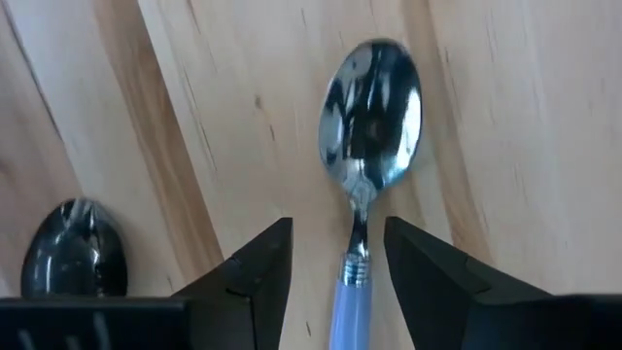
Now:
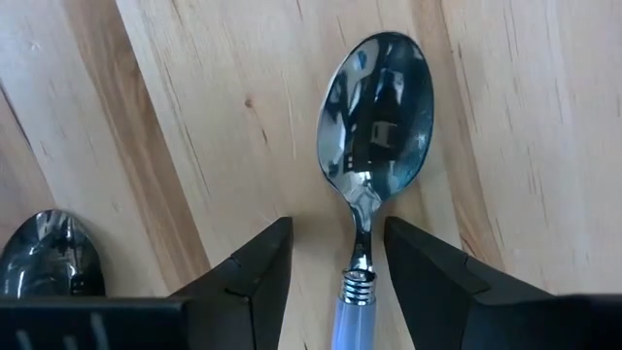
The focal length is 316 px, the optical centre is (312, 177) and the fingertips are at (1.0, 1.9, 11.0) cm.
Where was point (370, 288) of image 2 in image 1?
[366, 268]
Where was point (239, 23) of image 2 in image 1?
[250, 32]
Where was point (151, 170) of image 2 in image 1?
[169, 163]
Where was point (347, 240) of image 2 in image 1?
[345, 226]
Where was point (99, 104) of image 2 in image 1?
[124, 104]
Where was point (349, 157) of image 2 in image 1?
[347, 149]
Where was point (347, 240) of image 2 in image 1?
[345, 225]
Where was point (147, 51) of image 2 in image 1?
[167, 55]
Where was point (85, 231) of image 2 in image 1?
[107, 219]
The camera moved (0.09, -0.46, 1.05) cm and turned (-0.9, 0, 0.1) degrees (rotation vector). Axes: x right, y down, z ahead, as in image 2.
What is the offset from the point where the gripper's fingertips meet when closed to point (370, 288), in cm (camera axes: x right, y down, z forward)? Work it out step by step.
In image 1: (366, 268)
Lens distortion: small
Without the rotation = (366, 268) rotated by (0.9, 0, -0.1) degrees = (366, 263)
Parallax in y = 263 − 288 = -25 px
Pixels from centre = 263 − 177 = 86 px
Depth = (focal length × move down − pixels from centre × move ahead) ÷ parallax = (316 × (-0.46) − 86 × 1.05) ÷ (-25) = (-145.36 − 90.3) ÷ (-25) = -235.66 ÷ (-25) = 9.4 cm
Right of the camera = (x − centre x) × depth ÷ focal length = (370 − 312) × 9.4 ÷ 316 = 1.7 cm
Down from the camera = (y − centre y) × depth ÷ focal length = (288 − 177) × 9.4 ÷ 316 = 3.3 cm
Offset = (right, down, depth) − fingertips = (1.7, 3.3, 9.4) − (1.0, 1.9, 11.0) = (0.7, 1.4, -1.6) cm
Between the fingers? yes
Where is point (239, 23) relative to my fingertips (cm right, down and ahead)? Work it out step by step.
In image 1: (250, 32)
Lens distortion: small
Without the rotation = (250, 32) rotated by (0.9, 0, -0.1) degrees = (249, 26)
Parallax in x = 249 − 239 = 10 px
Pixels from centre = 249 − 312 = -63 px
Depth = (focal length × move right − pixels from centre × move ahead) ÷ parallax = (316 × 0.09 − (-63) × 1.05) ÷ 10 = (28.44 − (-66.15)) ÷ 10 = 94.59 ÷ 10 = 9.5 cm
Right of the camera = (x − centre x) × depth ÷ focal length = (239 − 312) × 9.5 ÷ 316 = -2.2 cm
Down from the camera = (y − centre y) × depth ÷ focal length = (23 − 177) × 9.5 ÷ 316 = -4.6 cm
Offset = (right, down, depth) − fingertips = (-2.2, -4.6, 9.5) − (1.0, 1.9, 11.0) = (-3.2, -6.5, -1.5) cm
Between the fingers? no
